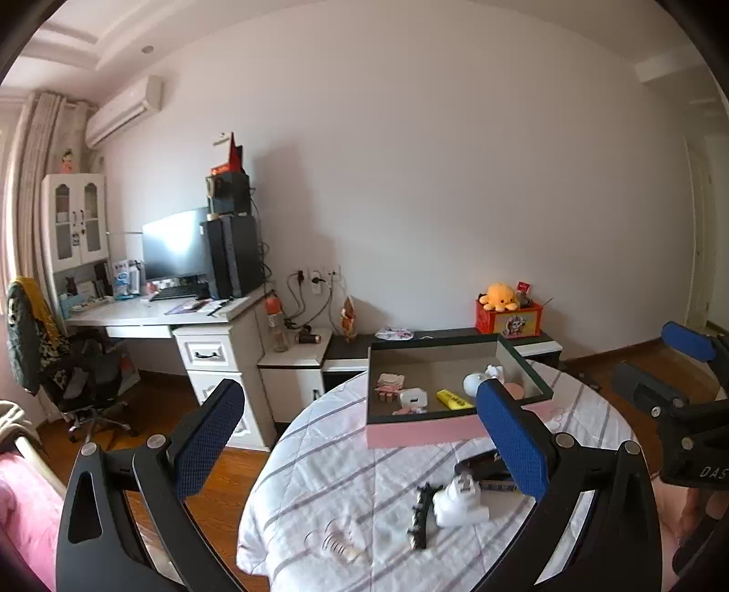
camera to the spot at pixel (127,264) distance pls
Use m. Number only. 1.520
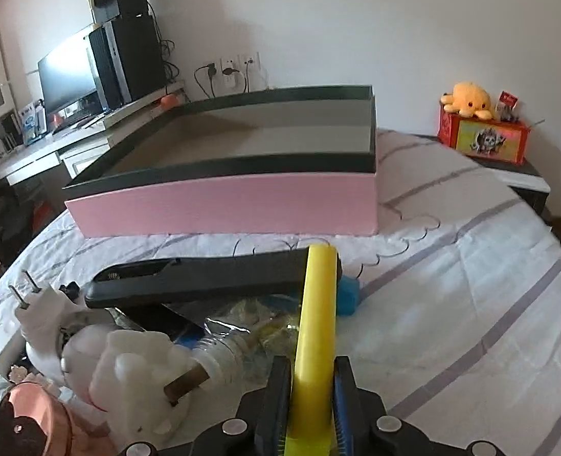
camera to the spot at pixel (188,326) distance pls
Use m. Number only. 0.153
